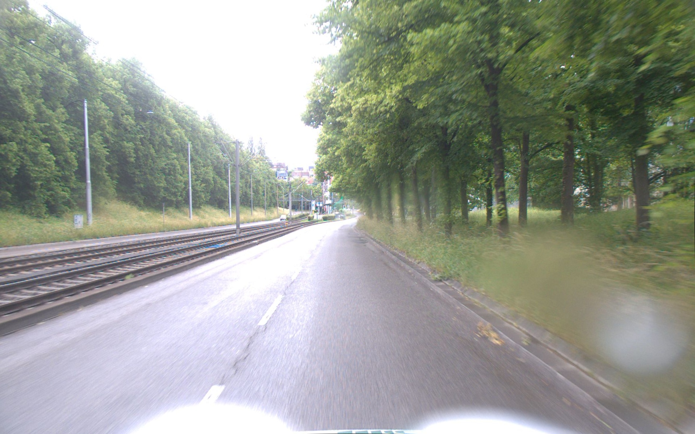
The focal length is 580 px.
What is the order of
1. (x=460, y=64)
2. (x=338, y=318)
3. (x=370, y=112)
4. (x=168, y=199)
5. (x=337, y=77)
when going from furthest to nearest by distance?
(x=168, y=199), (x=370, y=112), (x=337, y=77), (x=460, y=64), (x=338, y=318)

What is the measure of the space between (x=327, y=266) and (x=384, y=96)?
5.19 meters

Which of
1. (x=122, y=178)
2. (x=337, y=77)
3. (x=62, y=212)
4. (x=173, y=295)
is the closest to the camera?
(x=173, y=295)

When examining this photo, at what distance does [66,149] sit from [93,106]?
6.18m

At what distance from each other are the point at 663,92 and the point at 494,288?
1188 cm

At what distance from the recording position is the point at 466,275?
37.3 ft

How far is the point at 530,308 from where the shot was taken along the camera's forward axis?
7473mm

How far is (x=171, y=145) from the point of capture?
74.1 m

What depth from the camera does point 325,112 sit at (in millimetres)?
23827

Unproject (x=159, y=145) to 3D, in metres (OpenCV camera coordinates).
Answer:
(-24.44, -8.17, 73.69)

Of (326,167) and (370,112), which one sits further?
(326,167)

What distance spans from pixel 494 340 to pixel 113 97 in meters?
59.8

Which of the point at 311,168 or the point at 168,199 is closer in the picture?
the point at 311,168

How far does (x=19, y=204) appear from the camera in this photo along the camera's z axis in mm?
40259

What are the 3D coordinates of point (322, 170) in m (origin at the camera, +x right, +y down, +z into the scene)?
(-2.43, -3.24, 46.62)

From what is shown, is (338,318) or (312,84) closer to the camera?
(338,318)

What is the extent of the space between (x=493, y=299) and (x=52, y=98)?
1897 inches

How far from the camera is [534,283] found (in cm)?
796

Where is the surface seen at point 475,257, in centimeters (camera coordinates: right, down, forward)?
(258, 88, 1230)

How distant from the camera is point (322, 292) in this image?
38.4ft

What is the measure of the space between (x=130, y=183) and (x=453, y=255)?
193ft

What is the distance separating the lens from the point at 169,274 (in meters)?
14.4

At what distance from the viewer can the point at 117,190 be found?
210 ft
